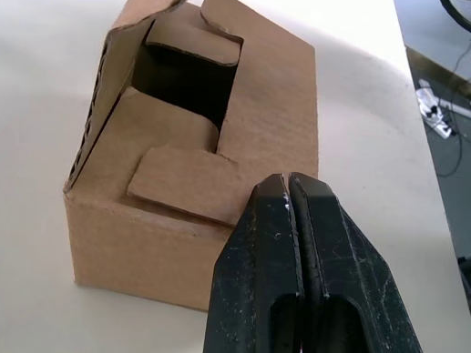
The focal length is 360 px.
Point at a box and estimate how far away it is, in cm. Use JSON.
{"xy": [152, 139], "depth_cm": 10.0}
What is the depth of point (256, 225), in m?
0.069
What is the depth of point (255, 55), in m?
0.141
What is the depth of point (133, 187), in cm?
8.8
